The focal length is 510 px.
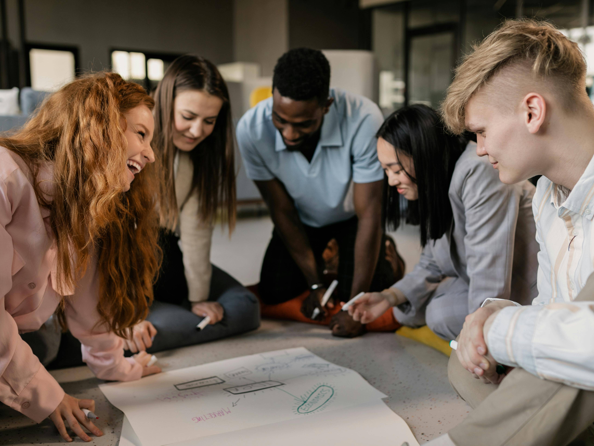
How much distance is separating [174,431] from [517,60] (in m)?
0.98

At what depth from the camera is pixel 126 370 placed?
1325 mm

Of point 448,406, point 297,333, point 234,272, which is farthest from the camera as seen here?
point 234,272

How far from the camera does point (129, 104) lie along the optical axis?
111 centimetres

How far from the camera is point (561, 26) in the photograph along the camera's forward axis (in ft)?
20.5

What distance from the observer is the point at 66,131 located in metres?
1.01

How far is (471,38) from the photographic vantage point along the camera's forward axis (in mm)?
6915

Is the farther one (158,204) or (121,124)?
(158,204)

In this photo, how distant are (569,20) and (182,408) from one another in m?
6.73

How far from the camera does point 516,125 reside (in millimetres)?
877

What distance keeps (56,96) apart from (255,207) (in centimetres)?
422

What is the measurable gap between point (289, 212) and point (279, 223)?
6 cm

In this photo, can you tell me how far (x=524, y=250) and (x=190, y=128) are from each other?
107 cm

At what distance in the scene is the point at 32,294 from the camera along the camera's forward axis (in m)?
1.06

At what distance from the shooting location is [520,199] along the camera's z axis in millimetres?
1446

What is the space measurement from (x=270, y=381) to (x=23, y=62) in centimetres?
707

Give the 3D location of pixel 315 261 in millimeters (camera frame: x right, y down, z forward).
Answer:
(71, 152, 2019)

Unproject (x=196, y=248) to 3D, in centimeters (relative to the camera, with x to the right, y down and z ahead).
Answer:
(-34, 9, 177)

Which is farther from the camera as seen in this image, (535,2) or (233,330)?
(535,2)

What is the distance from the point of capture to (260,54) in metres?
8.12

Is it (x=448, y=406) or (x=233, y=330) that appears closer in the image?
(x=448, y=406)

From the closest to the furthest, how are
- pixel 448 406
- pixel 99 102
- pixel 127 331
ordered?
1. pixel 99 102
2. pixel 448 406
3. pixel 127 331

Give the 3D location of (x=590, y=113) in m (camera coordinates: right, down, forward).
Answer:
(0.50, -0.18, 0.86)
